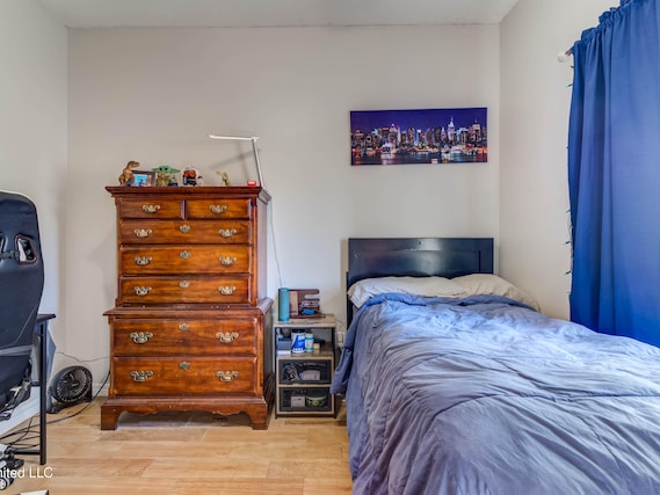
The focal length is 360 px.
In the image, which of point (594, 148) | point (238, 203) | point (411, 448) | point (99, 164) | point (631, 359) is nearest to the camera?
point (411, 448)

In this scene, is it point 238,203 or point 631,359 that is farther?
point 238,203

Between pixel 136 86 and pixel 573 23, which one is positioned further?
pixel 136 86

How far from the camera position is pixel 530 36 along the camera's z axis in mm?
2305

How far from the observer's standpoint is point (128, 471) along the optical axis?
172 centimetres

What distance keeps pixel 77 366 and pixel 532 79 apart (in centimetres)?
356

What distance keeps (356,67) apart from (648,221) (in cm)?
204

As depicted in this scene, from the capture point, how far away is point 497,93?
2.69 meters

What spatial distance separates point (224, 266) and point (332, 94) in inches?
59.0

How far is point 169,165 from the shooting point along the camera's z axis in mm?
2626

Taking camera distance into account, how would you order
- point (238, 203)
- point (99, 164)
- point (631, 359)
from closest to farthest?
point (631, 359)
point (238, 203)
point (99, 164)

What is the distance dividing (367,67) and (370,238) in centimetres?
127

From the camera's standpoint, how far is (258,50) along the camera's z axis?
2.64 metres

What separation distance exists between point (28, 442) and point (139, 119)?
2158 millimetres

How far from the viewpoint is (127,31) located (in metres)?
2.62

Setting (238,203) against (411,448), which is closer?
(411,448)

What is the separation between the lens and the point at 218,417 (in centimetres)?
226

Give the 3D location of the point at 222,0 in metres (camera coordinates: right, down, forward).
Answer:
(-0.71, -1.62, 2.34)

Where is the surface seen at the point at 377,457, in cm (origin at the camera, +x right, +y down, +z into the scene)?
(14, 64, 109)

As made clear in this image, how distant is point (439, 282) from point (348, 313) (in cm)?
70

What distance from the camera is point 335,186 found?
266cm

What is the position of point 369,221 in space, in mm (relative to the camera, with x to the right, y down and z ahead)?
(290, -190, 2672)

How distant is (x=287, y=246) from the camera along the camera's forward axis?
2.65 meters
